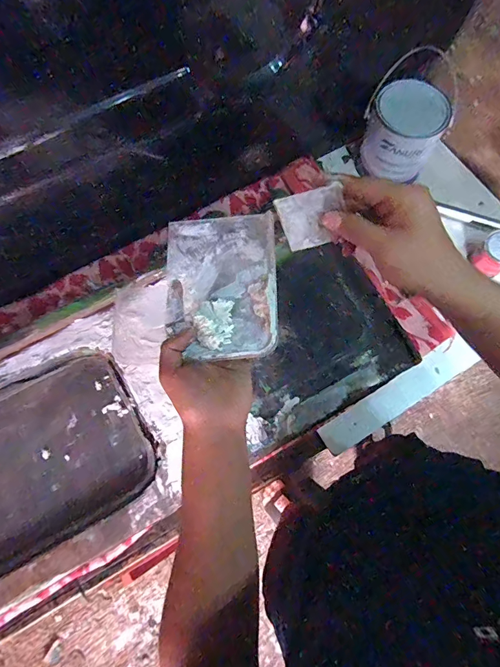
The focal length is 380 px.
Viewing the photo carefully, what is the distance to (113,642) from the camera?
3.708 ft

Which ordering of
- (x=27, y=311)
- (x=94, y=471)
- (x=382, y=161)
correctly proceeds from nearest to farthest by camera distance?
1. (x=94, y=471)
2. (x=27, y=311)
3. (x=382, y=161)

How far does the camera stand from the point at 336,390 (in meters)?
0.649

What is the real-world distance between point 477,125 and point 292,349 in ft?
2.069

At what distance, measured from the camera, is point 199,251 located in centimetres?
40.8

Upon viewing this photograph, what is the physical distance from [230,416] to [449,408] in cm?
124.5

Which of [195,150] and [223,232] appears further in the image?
[195,150]

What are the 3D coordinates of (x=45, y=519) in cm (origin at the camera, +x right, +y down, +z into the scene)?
(-31.7, 28.9, 59.7)

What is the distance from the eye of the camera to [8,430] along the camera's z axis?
2.055 feet

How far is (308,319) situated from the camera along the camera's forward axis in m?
0.688

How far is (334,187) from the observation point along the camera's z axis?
1.019 feet

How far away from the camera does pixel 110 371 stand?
650 millimetres

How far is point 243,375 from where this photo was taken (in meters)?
0.374

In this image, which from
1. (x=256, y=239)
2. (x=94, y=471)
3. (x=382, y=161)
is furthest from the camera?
(x=382, y=161)

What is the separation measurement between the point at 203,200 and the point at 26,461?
579mm

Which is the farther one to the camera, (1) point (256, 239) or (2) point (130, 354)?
(2) point (130, 354)

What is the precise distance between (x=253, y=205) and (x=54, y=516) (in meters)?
0.683

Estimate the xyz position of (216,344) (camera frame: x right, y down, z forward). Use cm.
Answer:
(-3.2, 1.1, 36.4)

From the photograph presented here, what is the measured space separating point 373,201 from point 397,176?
23.08 inches

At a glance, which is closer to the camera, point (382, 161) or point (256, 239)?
point (256, 239)

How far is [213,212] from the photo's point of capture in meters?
0.811

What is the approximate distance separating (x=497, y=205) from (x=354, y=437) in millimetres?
603

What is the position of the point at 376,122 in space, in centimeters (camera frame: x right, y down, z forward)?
(25.0, -41.6, 75.8)
